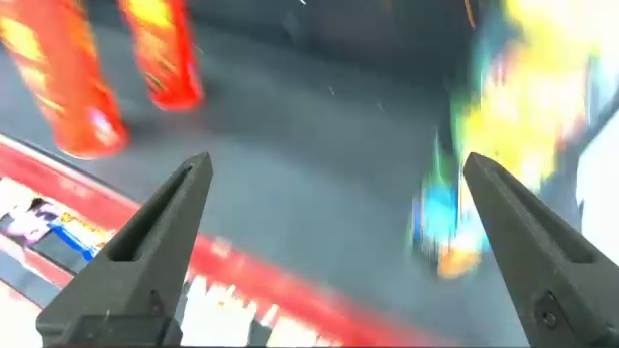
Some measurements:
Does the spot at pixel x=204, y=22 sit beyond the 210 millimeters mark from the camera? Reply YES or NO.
YES
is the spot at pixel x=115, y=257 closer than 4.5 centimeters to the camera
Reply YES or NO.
NO
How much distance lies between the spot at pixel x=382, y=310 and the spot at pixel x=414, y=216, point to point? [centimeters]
9.7 centimeters
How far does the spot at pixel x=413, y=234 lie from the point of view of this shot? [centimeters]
28.4 centimeters
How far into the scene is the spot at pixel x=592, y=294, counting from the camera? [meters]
0.064 meters
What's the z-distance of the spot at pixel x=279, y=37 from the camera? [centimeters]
44.2 centimeters
